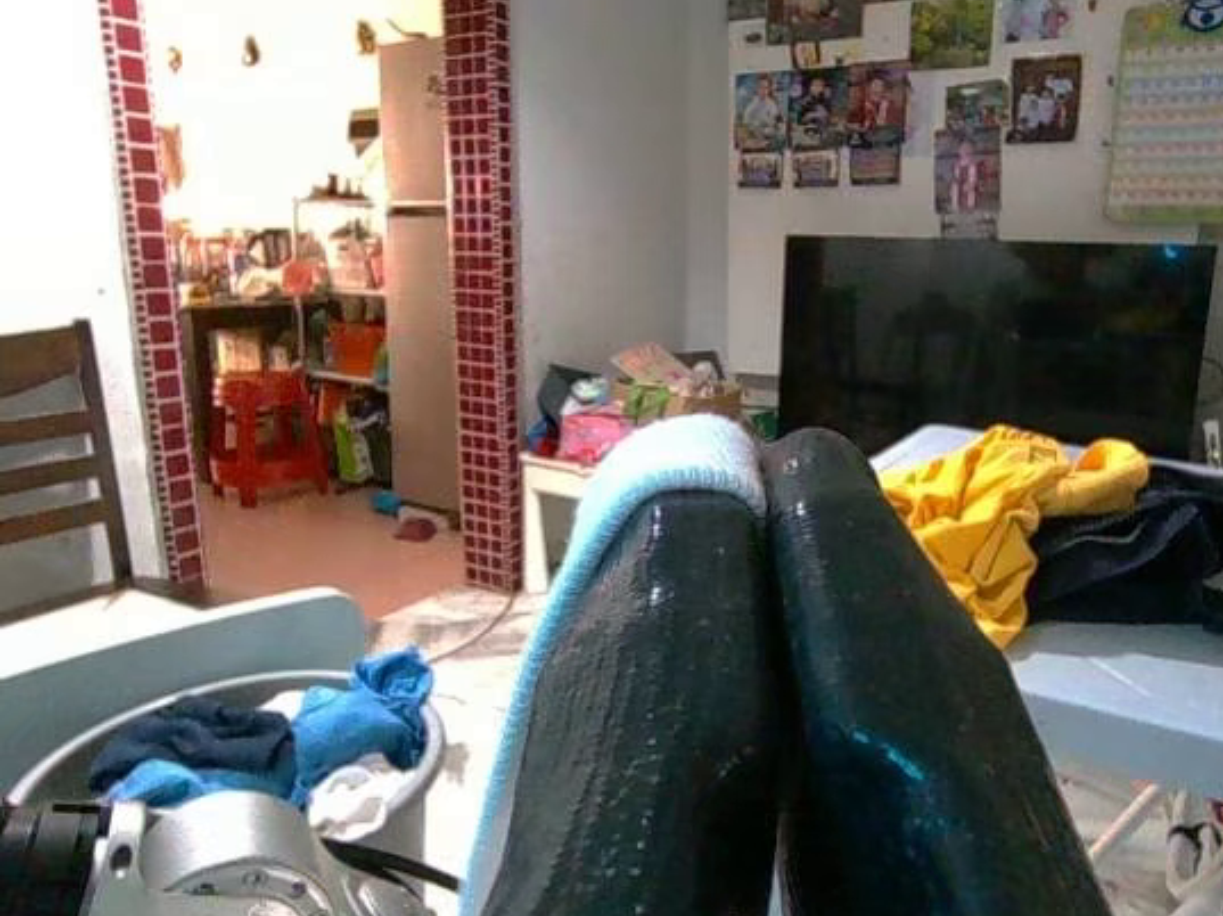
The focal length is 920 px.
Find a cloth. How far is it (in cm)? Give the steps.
Position in the image: (199, 734)
Opposite edges: (105, 746), (292, 746)
Apparent span = 292 - 105 = 187 px
True span: about 16.2 cm
Depth = focal length * true span / apparent span = 920 * 16.2 / 187 = 79.7 cm
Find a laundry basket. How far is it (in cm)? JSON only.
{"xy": [58, 780], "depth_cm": 81.1}
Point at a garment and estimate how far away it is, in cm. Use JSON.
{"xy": [372, 718], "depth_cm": 83.3}
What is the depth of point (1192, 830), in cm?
98.0
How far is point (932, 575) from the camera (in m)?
0.072
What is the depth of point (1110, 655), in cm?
68.5
